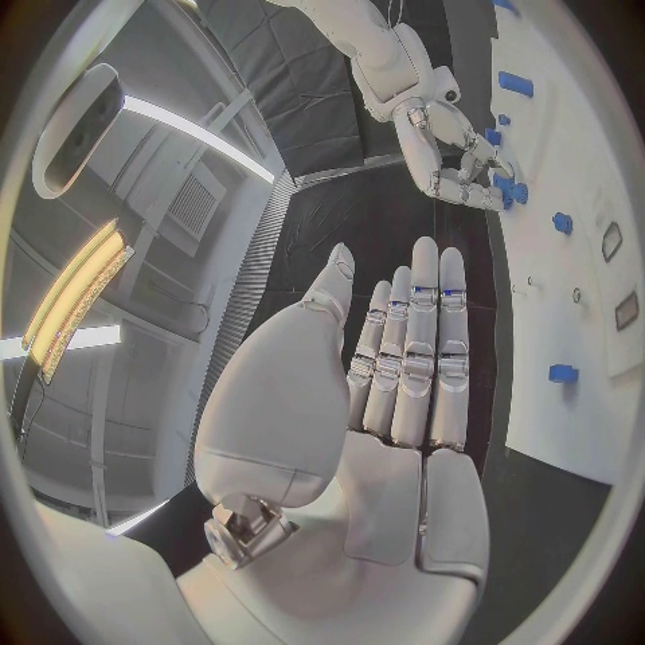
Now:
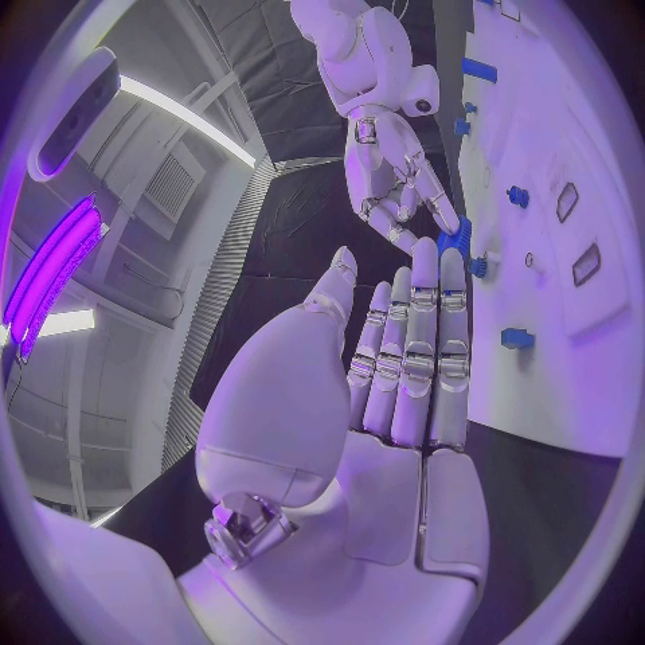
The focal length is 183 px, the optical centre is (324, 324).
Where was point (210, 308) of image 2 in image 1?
[235, 323]
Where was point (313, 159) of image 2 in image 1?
[332, 171]
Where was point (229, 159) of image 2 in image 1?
[248, 176]
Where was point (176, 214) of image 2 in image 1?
[199, 232]
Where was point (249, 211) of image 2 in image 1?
[270, 227]
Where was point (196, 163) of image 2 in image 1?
[217, 181]
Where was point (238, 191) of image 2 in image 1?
[259, 207]
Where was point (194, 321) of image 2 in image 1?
[219, 336]
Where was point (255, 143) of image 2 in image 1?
[273, 159]
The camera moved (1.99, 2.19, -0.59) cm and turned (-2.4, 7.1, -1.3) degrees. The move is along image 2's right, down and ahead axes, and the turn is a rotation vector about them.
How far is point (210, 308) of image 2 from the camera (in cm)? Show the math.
Match in image 1: (235, 323)
Lens distortion: too large to triangulate
Estimated depth ≈ 137.7 cm
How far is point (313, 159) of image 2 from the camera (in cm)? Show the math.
Match in image 1: (332, 171)
Lens distortion: too large to triangulate
Estimated depth ≈ 115.5 cm
